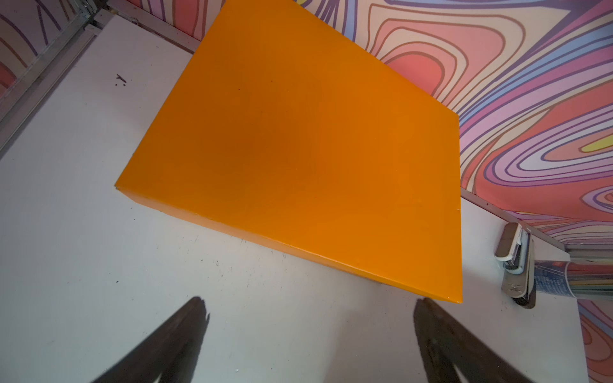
The point at (185, 141) and the point at (284, 153): which of them is farther from the lens?

point at (284, 153)

which of the point at (120, 266) and the point at (290, 199) does the camera see from farther away

point at (120, 266)

How far is the point at (380, 244) from the point at (284, 153)? (in centimetres)

12.9

Is the point at (469, 18) at less than 10 centimetres from the camera? Return a boolean.

False

